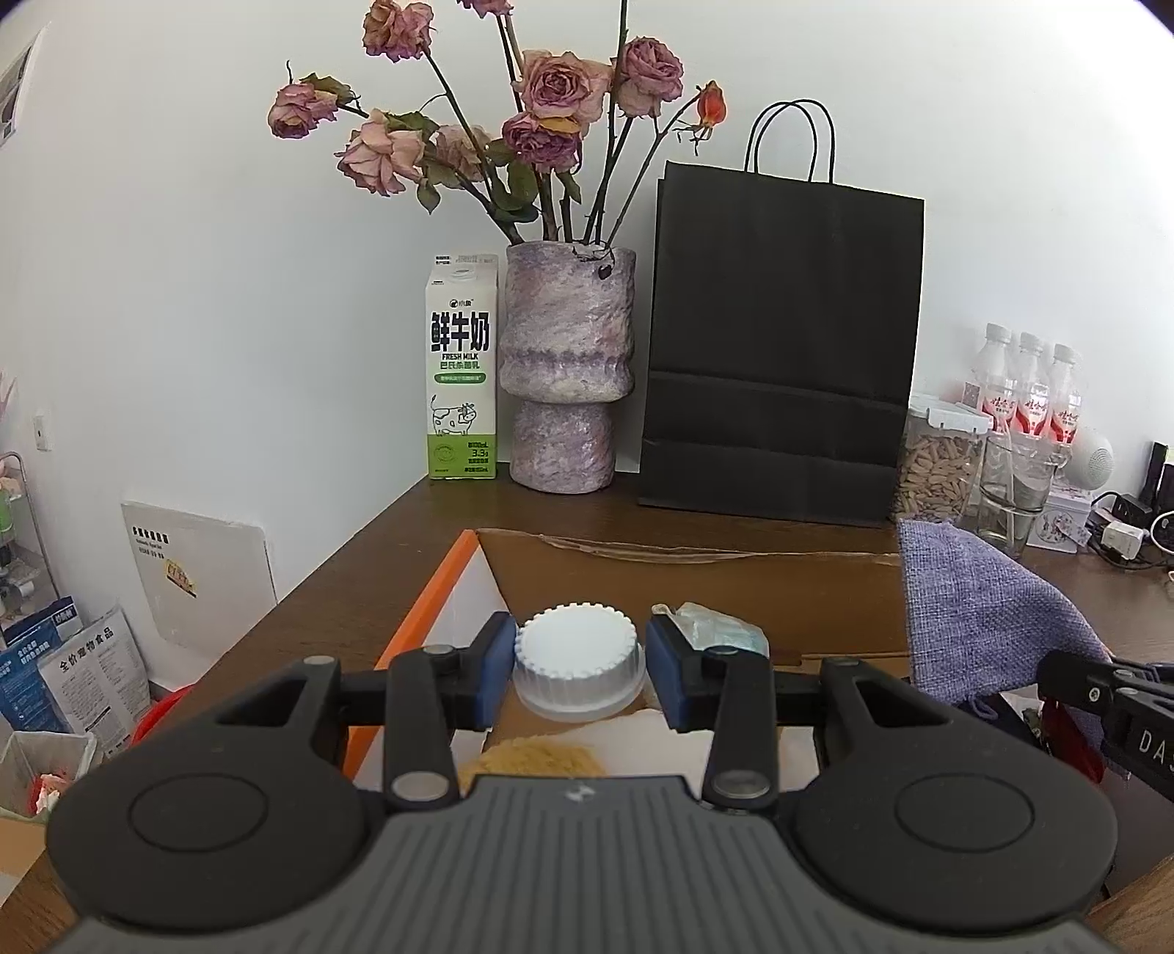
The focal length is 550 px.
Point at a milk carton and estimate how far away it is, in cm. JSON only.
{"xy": [462, 286], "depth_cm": 51.8}
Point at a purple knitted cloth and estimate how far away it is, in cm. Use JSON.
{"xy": [984, 621], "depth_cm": 17.1}
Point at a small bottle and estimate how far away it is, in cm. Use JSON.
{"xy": [1029, 419], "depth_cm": 49.9}
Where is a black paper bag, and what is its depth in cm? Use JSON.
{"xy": [784, 286], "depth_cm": 46.1}
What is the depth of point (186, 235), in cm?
63.0
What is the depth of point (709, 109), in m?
0.32
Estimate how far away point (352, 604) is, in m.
0.35
